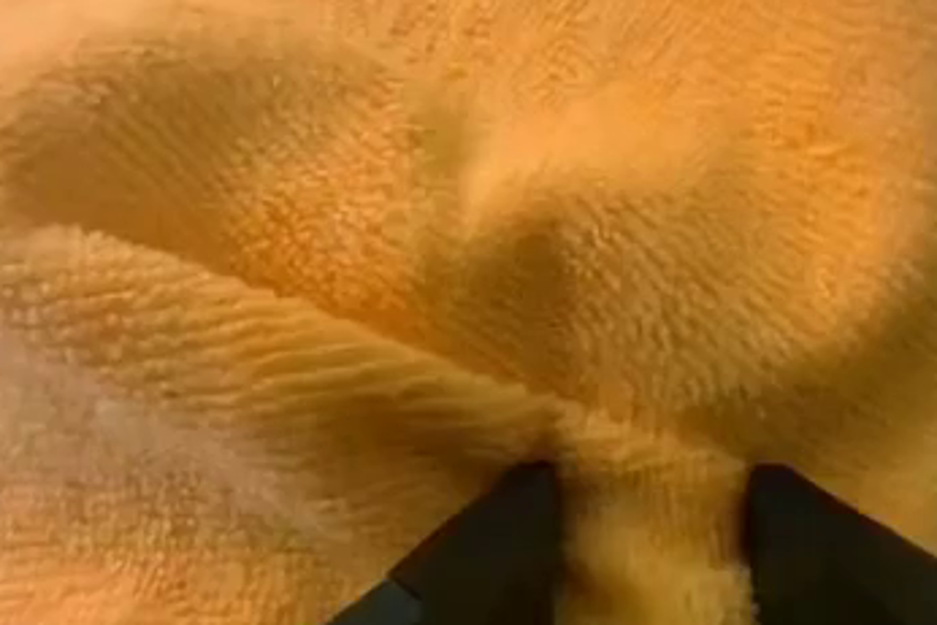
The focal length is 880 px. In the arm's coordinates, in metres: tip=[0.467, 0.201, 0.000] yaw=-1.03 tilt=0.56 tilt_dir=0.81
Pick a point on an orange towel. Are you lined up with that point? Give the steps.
Orange towel: pixel (645, 574)
Going straight down, the gripper lands at: (664, 514)
Gap right in the picture ~ -0.002 m
Gap up in the picture ~ -0.007 m
Picture right, in the arm's axes = (cos(yaw), sin(yaw)) = (cos(-1.03), sin(-1.03)) = (0.515, -0.857)
Picture up, in the arm's axes = (-sin(yaw), cos(yaw)) = (0.857, 0.515)
Move = gap right * picture right + gap up * picture up = -0.002 * (0.515, -0.857) + (-0.007) * (0.857, 0.515) = (-0.007, -0.002) m
Target = tip + move = (0.467, 0.201) + (-0.007, -0.002) = (0.460, 0.199) m
Length of the move = sqrt((-0.007)**2 + (-0.002)**2) = 0.007 m
Lined up (within 0.02 m)? 0.007 < 0.02, so yes
